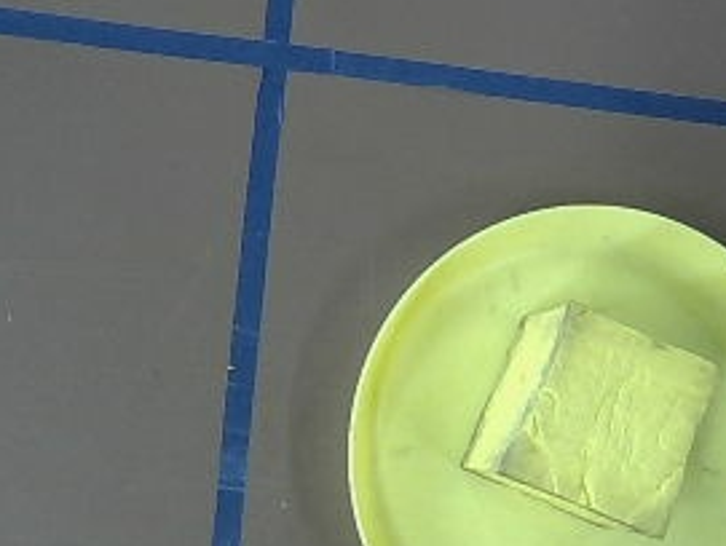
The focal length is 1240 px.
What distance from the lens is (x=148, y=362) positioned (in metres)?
0.442

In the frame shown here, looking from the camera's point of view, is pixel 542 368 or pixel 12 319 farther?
pixel 12 319

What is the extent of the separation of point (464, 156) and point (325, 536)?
0.151 metres

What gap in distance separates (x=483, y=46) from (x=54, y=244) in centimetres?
17.6

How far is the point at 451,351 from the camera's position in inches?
17.93

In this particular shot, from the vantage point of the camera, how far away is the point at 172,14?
460mm

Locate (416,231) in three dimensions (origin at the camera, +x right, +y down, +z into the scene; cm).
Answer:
(2.0, -1.5, 46.3)

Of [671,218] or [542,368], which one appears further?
[671,218]

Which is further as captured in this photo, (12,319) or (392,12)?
(392,12)

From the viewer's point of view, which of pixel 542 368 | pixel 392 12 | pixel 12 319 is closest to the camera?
pixel 542 368

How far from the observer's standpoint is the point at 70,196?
446 mm

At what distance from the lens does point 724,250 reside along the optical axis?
0.460 meters

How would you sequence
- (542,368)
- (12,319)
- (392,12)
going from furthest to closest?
(392,12), (12,319), (542,368)

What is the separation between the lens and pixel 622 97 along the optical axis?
482mm

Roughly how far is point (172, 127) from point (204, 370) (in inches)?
3.53

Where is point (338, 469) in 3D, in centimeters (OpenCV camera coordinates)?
(-0.9, 7.2, 44.7)

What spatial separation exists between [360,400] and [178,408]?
65 mm

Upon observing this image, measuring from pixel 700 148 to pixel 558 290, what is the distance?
0.083 m

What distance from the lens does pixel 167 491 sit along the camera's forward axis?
43.7 cm

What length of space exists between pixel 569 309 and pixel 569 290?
2.37 inches

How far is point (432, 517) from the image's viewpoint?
446 millimetres

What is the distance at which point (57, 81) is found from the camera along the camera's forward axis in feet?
1.479

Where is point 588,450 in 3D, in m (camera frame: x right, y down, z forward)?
(0.073, 0.058, 0.399)
